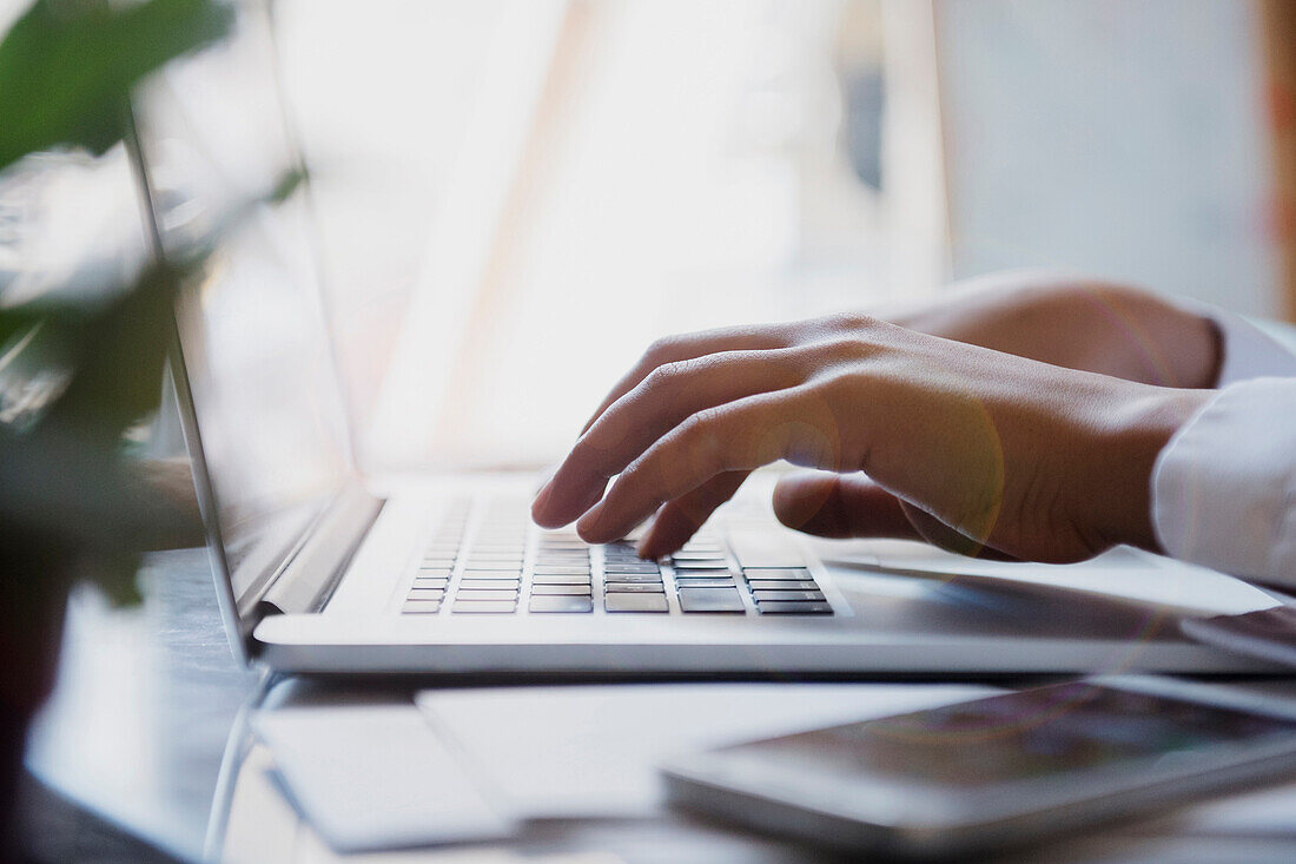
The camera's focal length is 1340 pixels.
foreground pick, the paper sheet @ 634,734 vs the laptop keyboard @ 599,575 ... paper sheet
